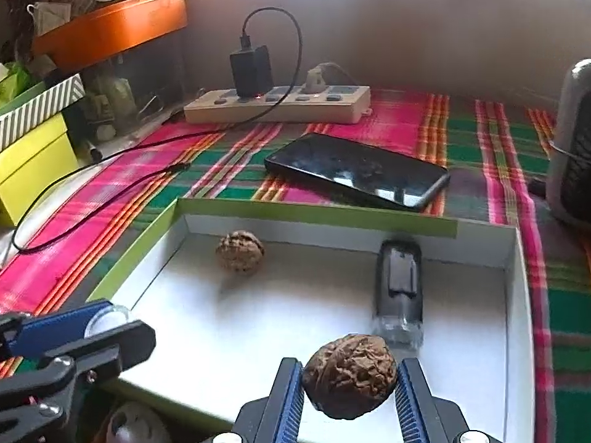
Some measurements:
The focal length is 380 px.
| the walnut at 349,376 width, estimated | 2.8 centimeters |
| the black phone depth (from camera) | 30.6 centimeters |
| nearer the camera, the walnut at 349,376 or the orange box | The walnut |
